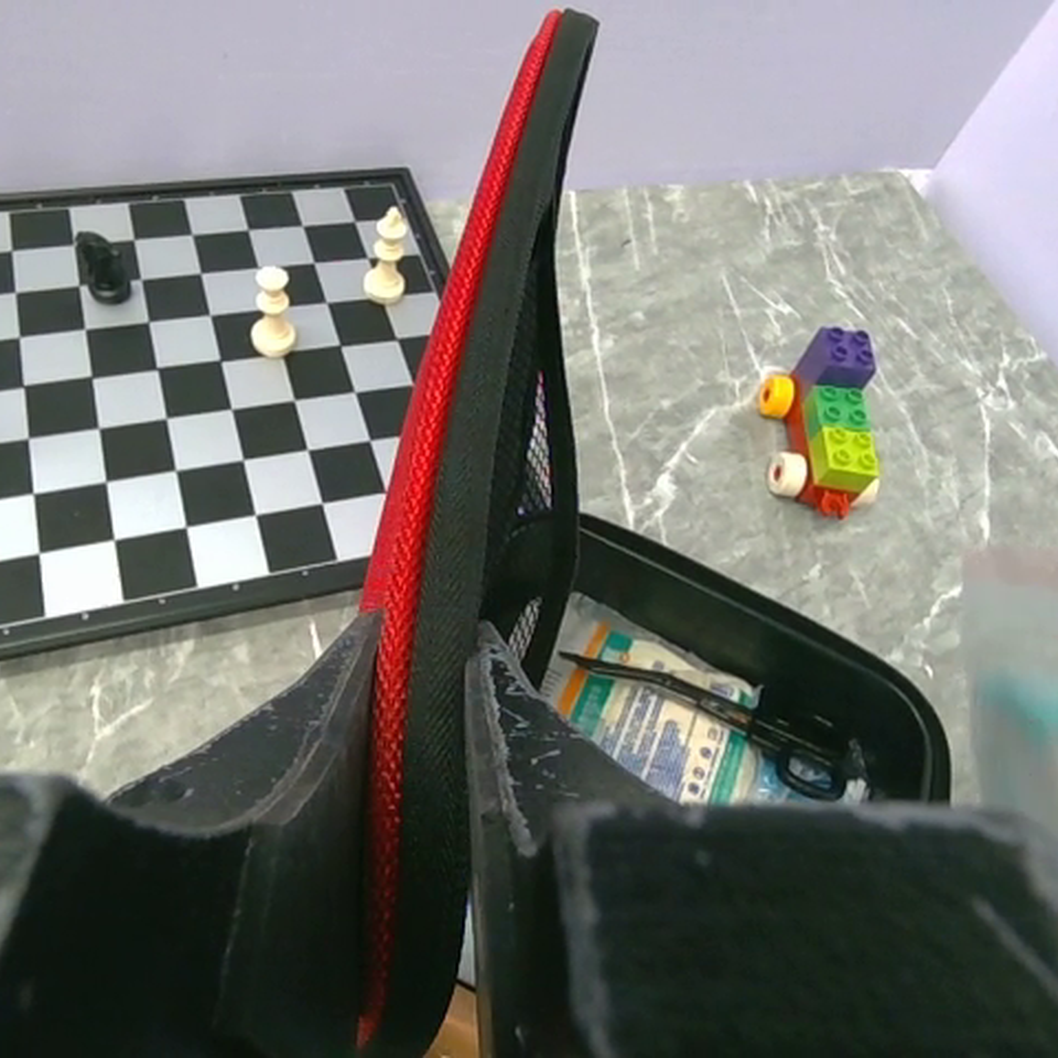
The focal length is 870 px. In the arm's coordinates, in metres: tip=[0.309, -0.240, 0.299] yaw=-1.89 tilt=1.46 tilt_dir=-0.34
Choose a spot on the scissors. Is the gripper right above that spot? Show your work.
Scissors: at (821, 759)
Where the gripper would land: (427, 637)
Offset right in the picture ≈ 0.220 m
Offset up in the picture ≈ 0.067 m, after correcting for the viewing angle (in raw pixels, the point is below the landing spot)
Picture right, in the arm's axes = (cos(yaw), sin(yaw)) = (cos(-1.89), sin(-1.89)) = (-0.314, -0.949)
Picture up, in the arm's axes = (-sin(yaw), cos(yaw)) = (0.949, -0.314)
Move = offset right × picture right + offset up × picture up = 0.220 × (-0.314, -0.949) + 0.067 × (0.949, -0.314) = (-0.005, -0.230) m
Target = tip + move = (0.309, -0.240) + (-0.005, -0.230) = (0.304, -0.470) m
Distance to move = √((-0.005)² + (-0.230)²) = 0.230 m
Lined up (within 0.02 m)? 0.230 ≥ 0.02, so no
